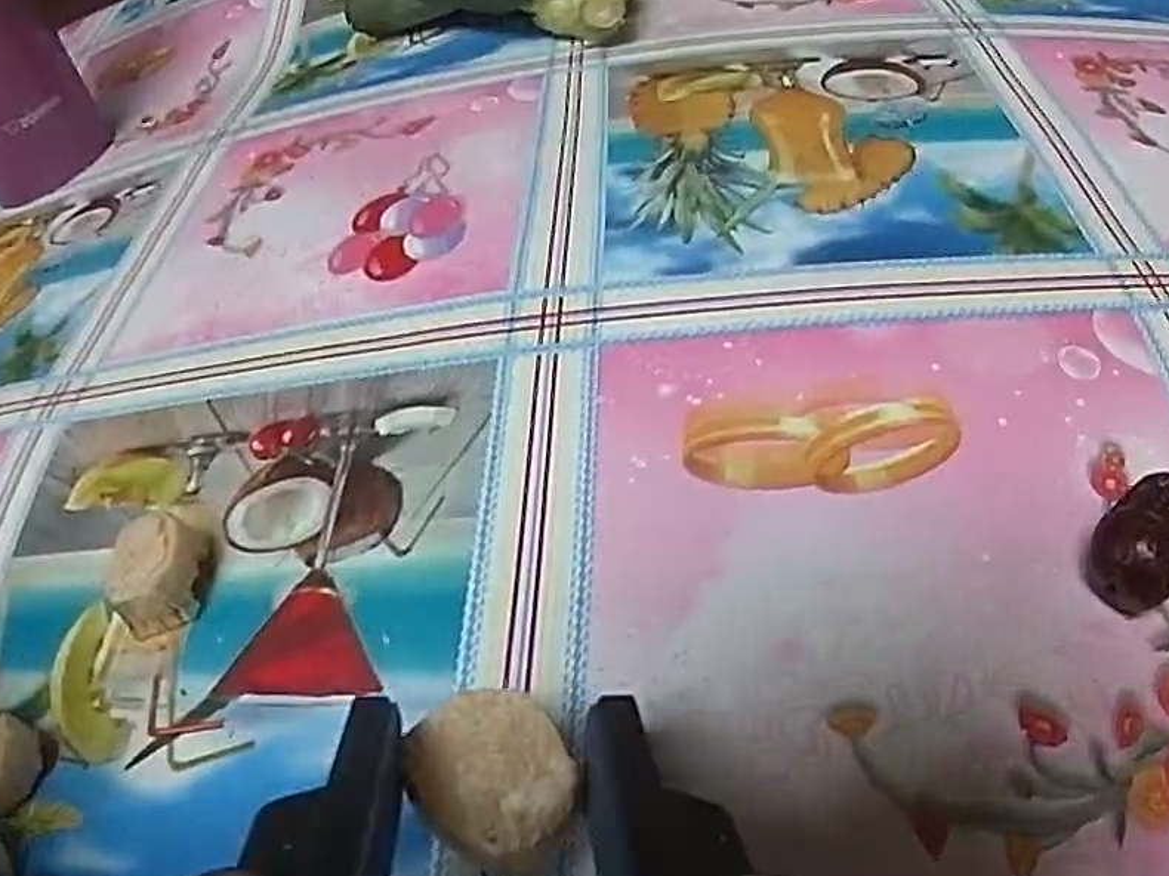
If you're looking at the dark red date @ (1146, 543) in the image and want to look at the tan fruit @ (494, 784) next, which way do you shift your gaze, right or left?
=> left
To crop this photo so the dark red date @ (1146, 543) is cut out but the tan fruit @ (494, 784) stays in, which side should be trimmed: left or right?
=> right
